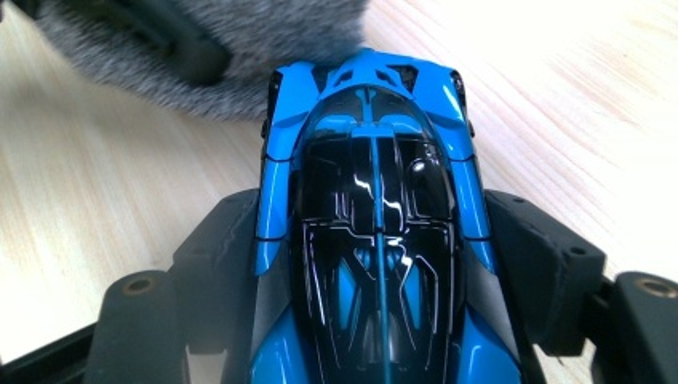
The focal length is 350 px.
How far is the point at column 152, row 76 from me, looking through this camera in inches?
5.4 inches.
How far is the point at column 39, row 260 from me, looking through this camera in inches?
6.2 inches.
How far is the point at column 258, row 53 from me, looking through this camera in inches?
5.1 inches.
How far is the point at column 235, row 212 from me, looking through this camera in inches?
3.1 inches.
